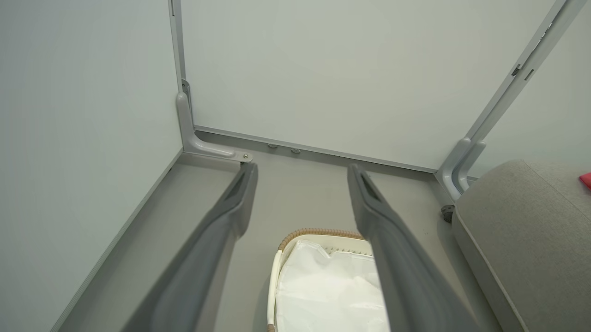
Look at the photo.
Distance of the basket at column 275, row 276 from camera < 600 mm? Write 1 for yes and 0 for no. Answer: 1
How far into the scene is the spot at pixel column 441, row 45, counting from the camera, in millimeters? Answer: Roughly 614 mm
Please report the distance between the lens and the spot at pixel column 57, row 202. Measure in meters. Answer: Roughly 0.293 m
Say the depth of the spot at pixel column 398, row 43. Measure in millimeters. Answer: Roughly 615 mm
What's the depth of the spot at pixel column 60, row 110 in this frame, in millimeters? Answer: Roughly 274 mm
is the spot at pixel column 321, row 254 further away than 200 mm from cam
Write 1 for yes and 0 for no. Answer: 1
